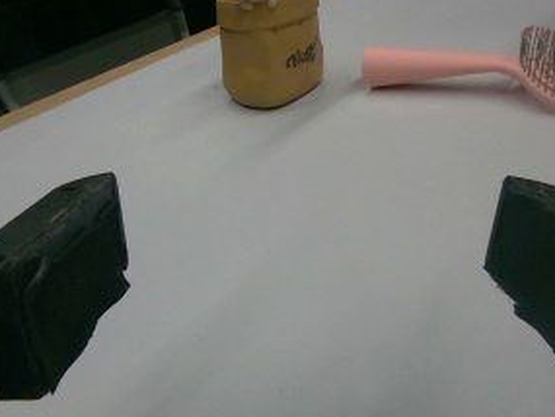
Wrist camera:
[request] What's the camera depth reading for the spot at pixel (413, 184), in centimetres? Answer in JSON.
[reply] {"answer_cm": 23.5}
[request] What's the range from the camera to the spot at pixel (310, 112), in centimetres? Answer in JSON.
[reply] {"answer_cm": 31.9}
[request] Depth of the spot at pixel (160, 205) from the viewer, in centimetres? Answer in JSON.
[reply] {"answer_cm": 25.3}
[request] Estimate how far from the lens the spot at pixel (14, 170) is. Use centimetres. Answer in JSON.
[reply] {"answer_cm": 31.5}
